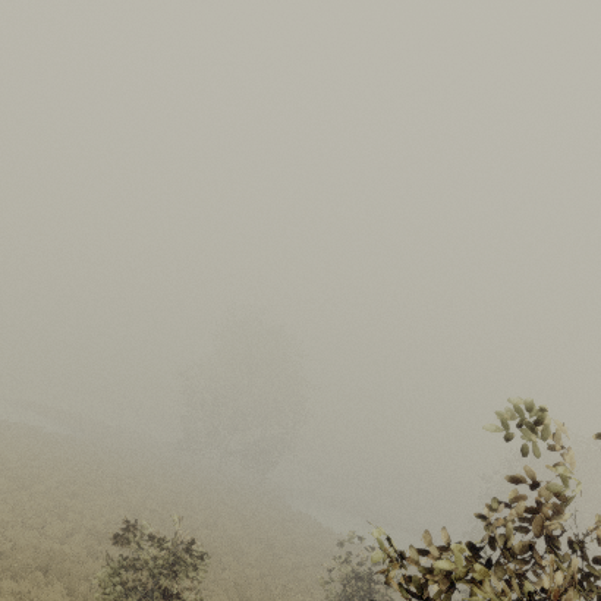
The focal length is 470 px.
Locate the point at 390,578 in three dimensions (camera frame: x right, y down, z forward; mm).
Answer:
(542, 1689, 2638)

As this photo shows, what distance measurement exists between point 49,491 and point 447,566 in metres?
21.8

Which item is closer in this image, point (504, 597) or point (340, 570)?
point (504, 597)

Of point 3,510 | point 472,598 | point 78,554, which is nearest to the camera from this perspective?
point 472,598

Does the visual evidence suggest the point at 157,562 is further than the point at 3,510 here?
No

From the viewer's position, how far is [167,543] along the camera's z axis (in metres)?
9.84

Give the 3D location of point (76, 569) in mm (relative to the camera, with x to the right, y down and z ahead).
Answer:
(-6543, 7892, 12365)

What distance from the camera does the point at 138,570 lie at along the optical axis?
948cm

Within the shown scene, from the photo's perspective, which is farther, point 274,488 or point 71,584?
point 274,488

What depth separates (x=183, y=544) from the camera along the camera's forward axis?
1006 cm

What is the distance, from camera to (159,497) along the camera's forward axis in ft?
86.5

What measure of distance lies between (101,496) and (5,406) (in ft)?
99.0

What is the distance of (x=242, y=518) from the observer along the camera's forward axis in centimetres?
2809

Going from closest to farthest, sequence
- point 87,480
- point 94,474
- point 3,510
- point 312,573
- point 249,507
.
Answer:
point 3,510
point 312,573
point 87,480
point 94,474
point 249,507

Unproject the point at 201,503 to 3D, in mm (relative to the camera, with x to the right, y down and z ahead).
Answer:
(-6519, 13443, 28773)

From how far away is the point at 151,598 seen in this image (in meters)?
9.48

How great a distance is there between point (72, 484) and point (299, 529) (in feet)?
55.9

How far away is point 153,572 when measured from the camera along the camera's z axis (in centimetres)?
940
